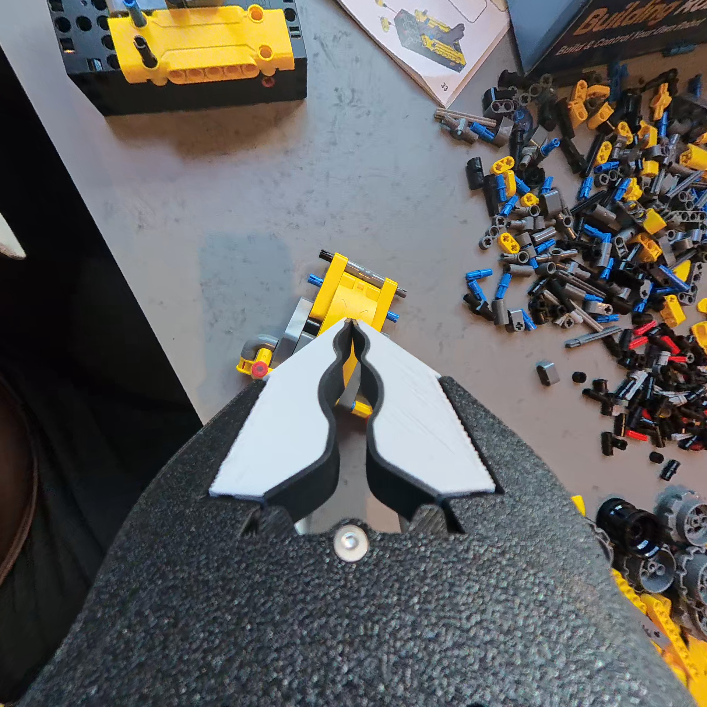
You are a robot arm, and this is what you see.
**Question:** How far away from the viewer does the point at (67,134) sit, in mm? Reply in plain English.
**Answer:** That's 148 millimeters.

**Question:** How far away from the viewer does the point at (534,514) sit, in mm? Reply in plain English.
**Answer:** That's 60 millimeters.

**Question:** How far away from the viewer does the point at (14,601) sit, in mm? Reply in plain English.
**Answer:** That's 220 millimeters.

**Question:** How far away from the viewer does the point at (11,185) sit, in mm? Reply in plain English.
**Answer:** That's 234 millimeters.

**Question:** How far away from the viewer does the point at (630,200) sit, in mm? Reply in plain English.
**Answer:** That's 198 millimeters.

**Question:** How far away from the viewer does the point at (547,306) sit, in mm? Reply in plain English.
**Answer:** That's 195 millimeters.

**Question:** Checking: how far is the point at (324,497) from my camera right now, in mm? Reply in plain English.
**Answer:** Approximately 74 millimeters.

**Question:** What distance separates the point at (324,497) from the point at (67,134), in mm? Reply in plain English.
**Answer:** The distance is about 212 millimeters.

